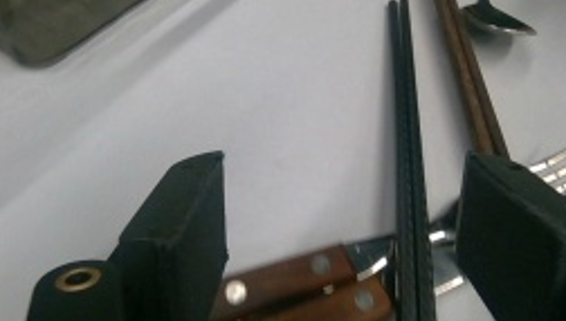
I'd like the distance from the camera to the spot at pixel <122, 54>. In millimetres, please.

I'd estimate 199 millimeters.

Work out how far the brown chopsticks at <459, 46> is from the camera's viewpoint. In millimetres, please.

The brown chopsticks at <459, 46> sits about 218 millimeters away.

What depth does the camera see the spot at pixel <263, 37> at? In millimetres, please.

218 millimeters.

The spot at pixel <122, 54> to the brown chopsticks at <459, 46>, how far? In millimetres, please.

About 146 millimeters apart.

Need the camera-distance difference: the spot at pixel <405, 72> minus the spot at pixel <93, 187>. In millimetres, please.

It's 50 millimeters farther away.

